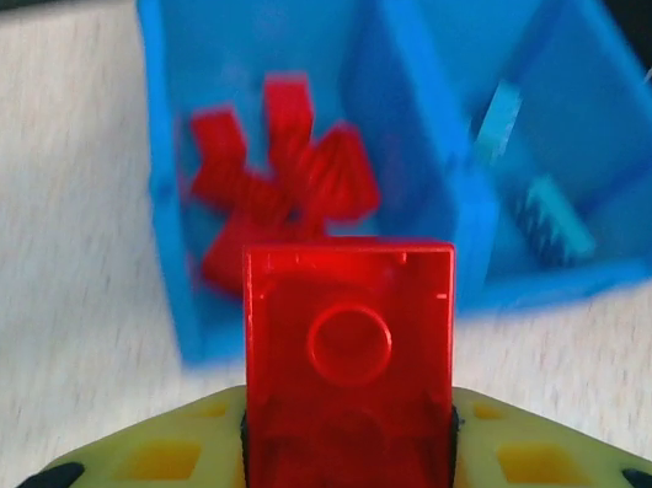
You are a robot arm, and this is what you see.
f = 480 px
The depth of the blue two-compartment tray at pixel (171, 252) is 20.9 cm.
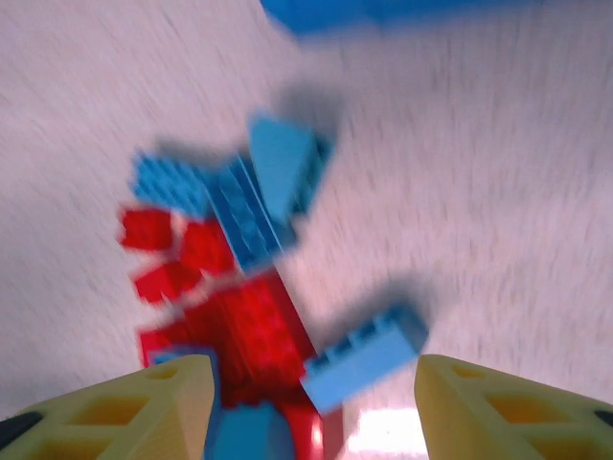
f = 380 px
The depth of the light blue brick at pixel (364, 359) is 18.1 cm.
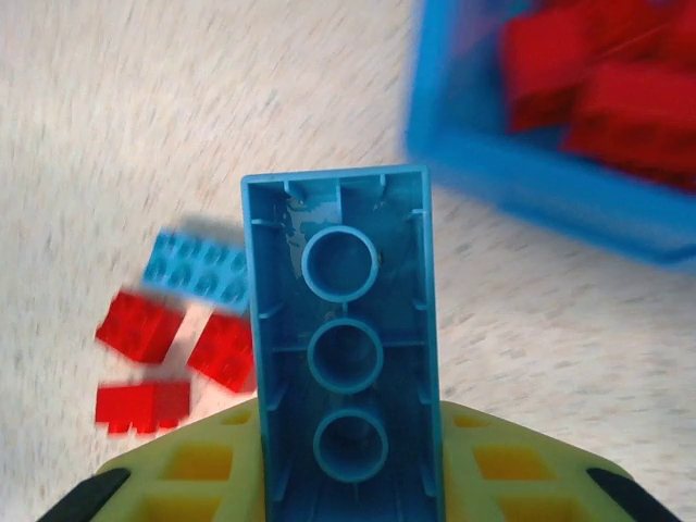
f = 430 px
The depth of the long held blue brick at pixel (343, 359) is 8.7 cm.
